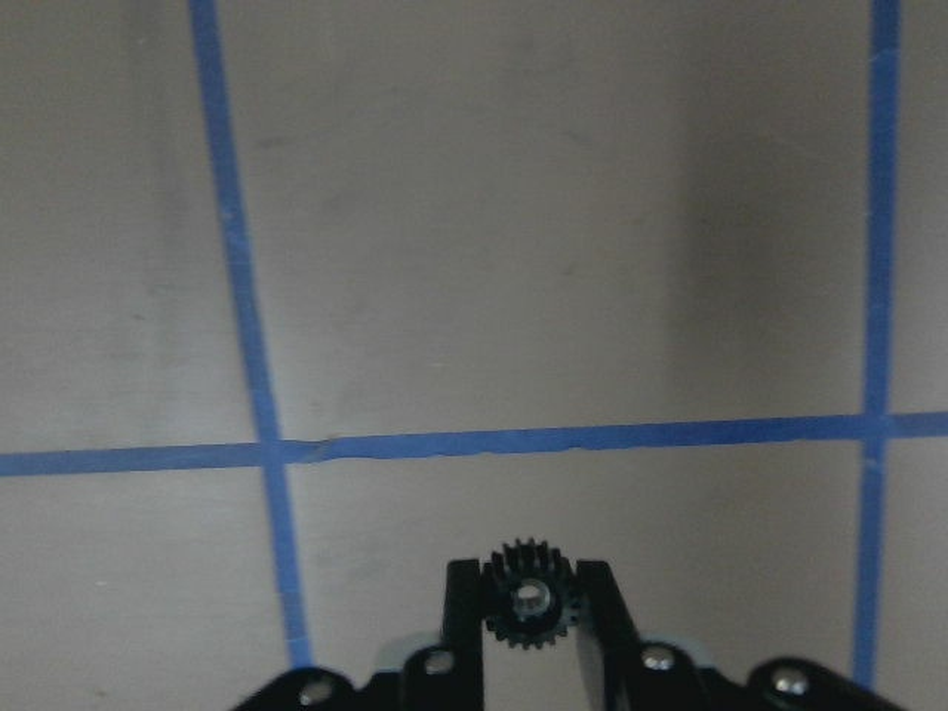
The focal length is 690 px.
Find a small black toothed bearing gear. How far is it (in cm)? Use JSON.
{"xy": [531, 596], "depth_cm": 14.2}
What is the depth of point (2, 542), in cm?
29.5
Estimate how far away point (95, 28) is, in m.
0.249
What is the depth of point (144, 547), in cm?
29.2
